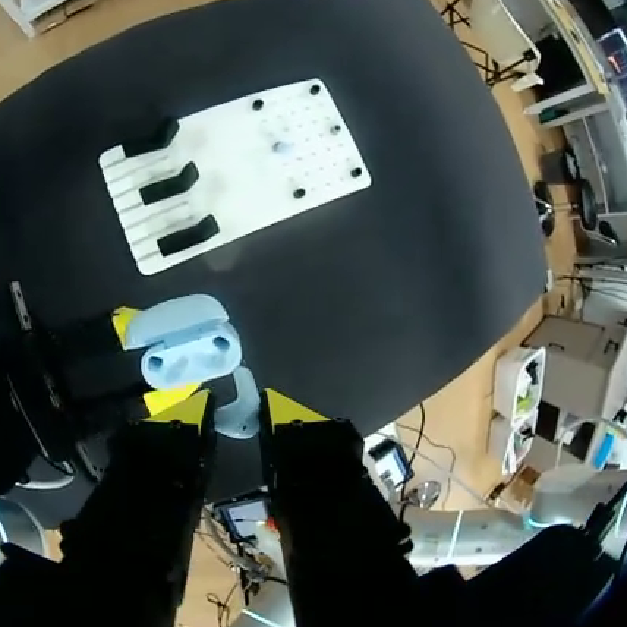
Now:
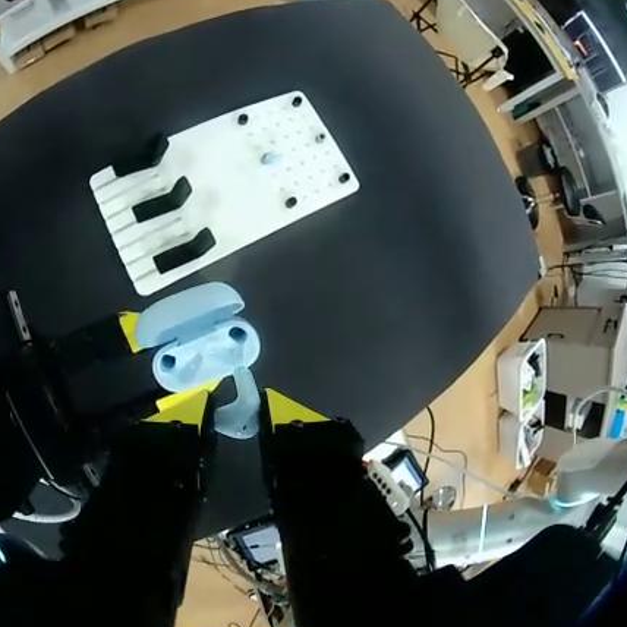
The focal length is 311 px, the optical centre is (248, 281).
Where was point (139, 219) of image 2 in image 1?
[146, 200]
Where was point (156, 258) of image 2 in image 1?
[159, 241]
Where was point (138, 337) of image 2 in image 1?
[128, 338]
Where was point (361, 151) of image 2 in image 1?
[376, 146]
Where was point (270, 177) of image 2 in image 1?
[280, 167]
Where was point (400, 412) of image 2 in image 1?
[393, 406]
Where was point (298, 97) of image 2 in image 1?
[316, 85]
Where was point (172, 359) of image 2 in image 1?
[159, 360]
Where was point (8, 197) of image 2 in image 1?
[17, 171]
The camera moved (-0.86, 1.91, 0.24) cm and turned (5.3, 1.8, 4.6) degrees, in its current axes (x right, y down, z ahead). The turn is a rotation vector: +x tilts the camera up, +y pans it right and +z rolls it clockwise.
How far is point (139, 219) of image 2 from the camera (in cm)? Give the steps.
Match in image 1: (146, 200)
Lens distortion: too large to triangulate
Estimated depth ≈ 30.2 cm
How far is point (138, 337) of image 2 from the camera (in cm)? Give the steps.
Match in image 1: (128, 338)
Lens distortion: too large to triangulate
Estimated depth ≈ 12.4 cm
